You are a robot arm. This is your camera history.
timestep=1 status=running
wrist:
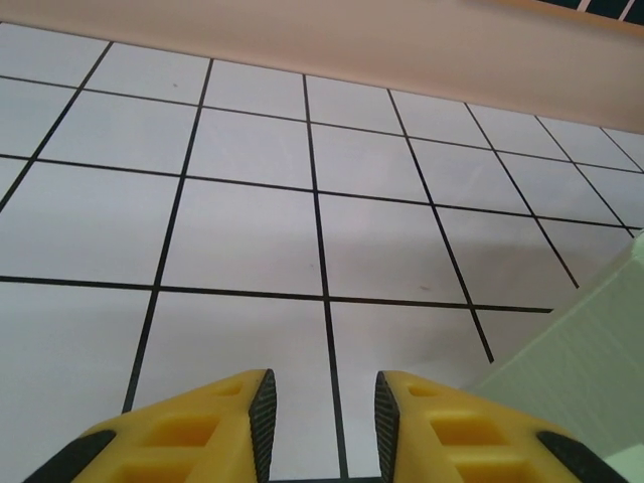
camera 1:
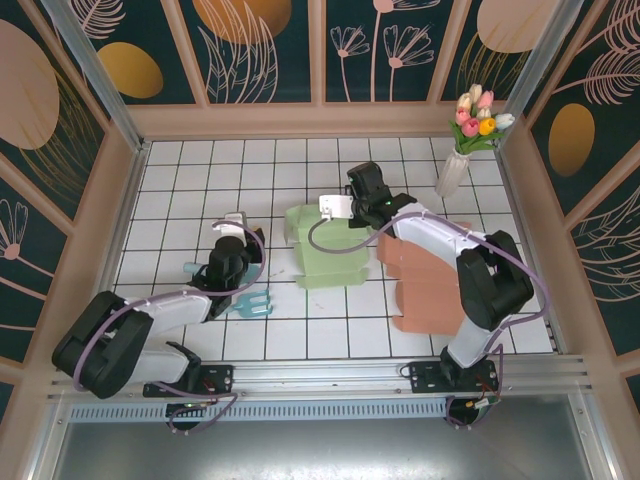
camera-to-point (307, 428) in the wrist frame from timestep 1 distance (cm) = 19.1
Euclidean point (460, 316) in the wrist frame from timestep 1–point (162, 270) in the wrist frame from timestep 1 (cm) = 18.8
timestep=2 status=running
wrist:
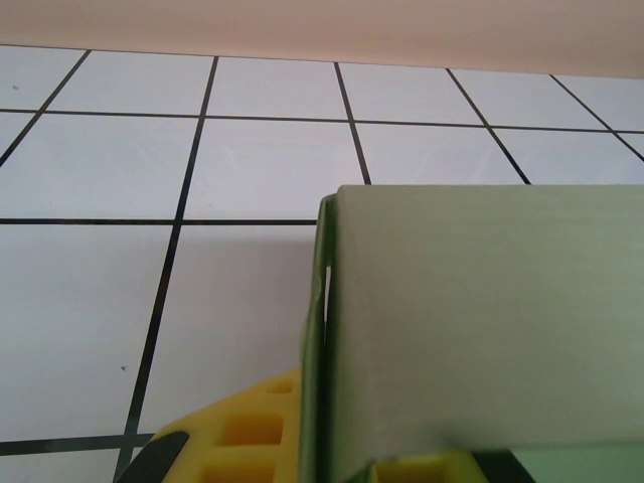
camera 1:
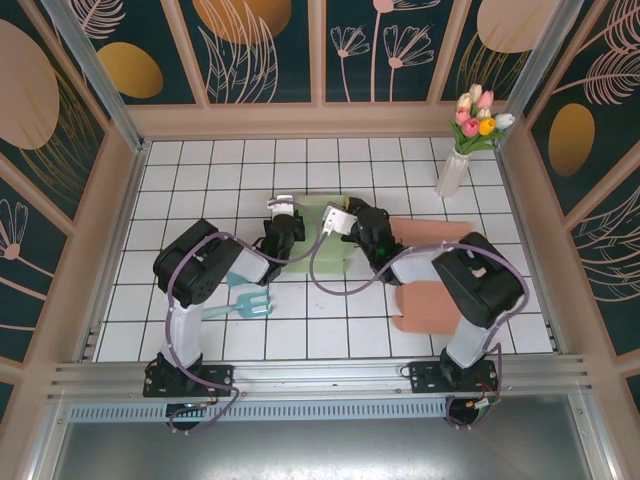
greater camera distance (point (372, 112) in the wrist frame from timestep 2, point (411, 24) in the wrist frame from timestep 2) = point (411, 24) in the wrist frame from timestep 2
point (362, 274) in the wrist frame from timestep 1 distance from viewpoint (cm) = 26.5
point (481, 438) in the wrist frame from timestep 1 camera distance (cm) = 7.0
